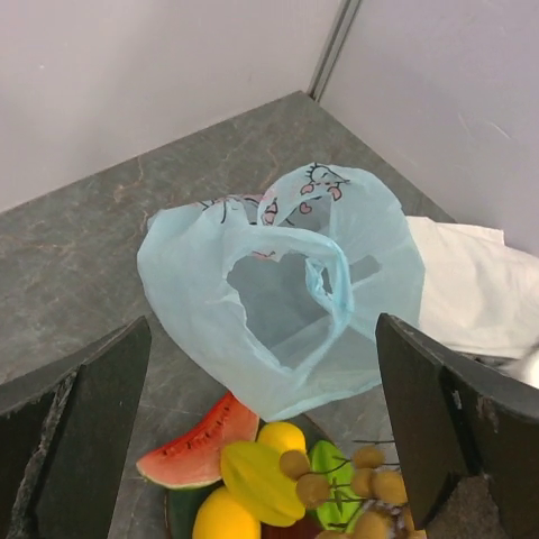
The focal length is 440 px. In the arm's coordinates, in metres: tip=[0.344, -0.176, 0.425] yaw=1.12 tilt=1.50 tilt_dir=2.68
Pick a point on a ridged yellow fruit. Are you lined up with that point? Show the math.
Ridged yellow fruit: at (252, 474)
Spot straight below the gripper: (185, 497)
Gap right in the image ~ 0.057 m
Gap up in the image ~ 0.012 m
Image right, in the arm's axes = (cos(yaw), sin(yaw)) = (cos(1.12), sin(1.12)) = (0.436, 0.900)
Image up, in the arm's axes = (-sin(yaw), cos(yaw)) = (-0.900, 0.436)
Move = gap right * image right + gap up * image up = 0.057 * (0.436, 0.900) + 0.012 * (-0.900, 0.436) = (0.014, 0.057) m
Target = tip + move = (0.344, -0.176) + (0.014, 0.057) = (0.358, -0.119) m
Distance to move = sqrt(0.014**2 + 0.057**2) = 0.059 m
Lined up (within 0.02 m)? 0.059 >= 0.02, so no
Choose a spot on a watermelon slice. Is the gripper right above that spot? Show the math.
Watermelon slice: at (186, 463)
Spot straight below the gripper: (185, 497)
Gap right in the image ~ -0.003 m
Gap up in the image ~ 0.027 m
Image right, in the arm's axes = (cos(yaw), sin(yaw)) = (cos(1.12), sin(1.12)) = (0.436, 0.900)
Image up, in the arm's axes = (-sin(yaw), cos(yaw)) = (-0.900, 0.436)
Move = gap right * image right + gap up * image up = -0.003 * (0.436, 0.900) + 0.027 * (-0.900, 0.436) = (-0.026, 0.009) m
Target = tip + move = (0.344, -0.176) + (-0.026, 0.009) = (0.318, -0.167) m
Distance to move = sqrt((-0.026)**2 + 0.009**2) = 0.028 m
Lined up (within 0.02 m)? 0.028 >= 0.02, so no
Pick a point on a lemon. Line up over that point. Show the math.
Lemon: at (284, 437)
Spot straight below the gripper: (185, 497)
Gap right in the image ~ 0.097 m
Gap up in the image ~ 0.056 m
Image right, in the arm's axes = (cos(yaw), sin(yaw)) = (cos(1.12), sin(1.12)) = (0.436, 0.900)
Image up, in the arm's axes = (-sin(yaw), cos(yaw)) = (-0.900, 0.436)
Move = gap right * image right + gap up * image up = 0.097 * (0.436, 0.900) + 0.056 * (-0.900, 0.436) = (-0.008, 0.112) m
Target = tip + move = (0.344, -0.176) + (-0.008, 0.112) = (0.336, -0.064) m
Distance to move = sqrt((-0.008)**2 + 0.112**2) = 0.112 m
Lined up before moving (within 0.02 m)? 0.112 >= 0.02, so no
